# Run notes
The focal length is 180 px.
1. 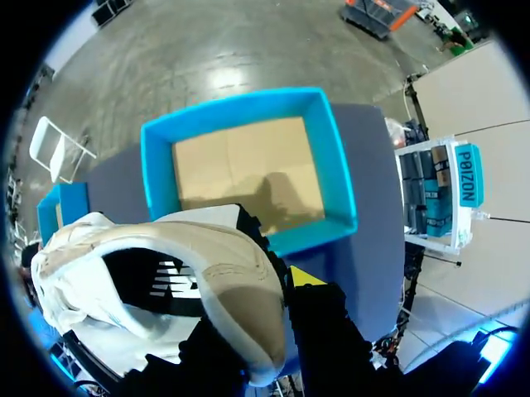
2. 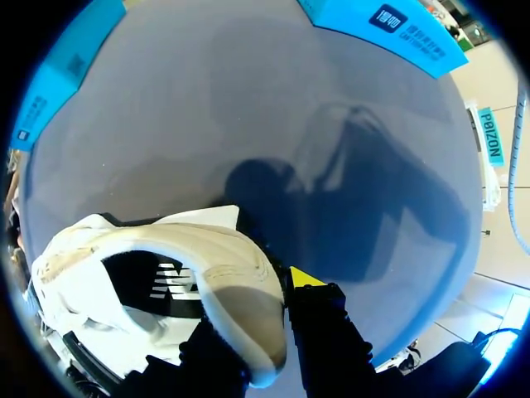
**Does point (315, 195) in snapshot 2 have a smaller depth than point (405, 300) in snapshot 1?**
Yes.

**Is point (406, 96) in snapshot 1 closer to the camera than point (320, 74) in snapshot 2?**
No.

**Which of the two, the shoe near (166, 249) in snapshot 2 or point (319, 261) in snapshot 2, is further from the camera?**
Point (319, 261) in snapshot 2.

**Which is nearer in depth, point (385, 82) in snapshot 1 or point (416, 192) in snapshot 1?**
Point (416, 192) in snapshot 1.

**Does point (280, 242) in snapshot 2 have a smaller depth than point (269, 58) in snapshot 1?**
Yes.

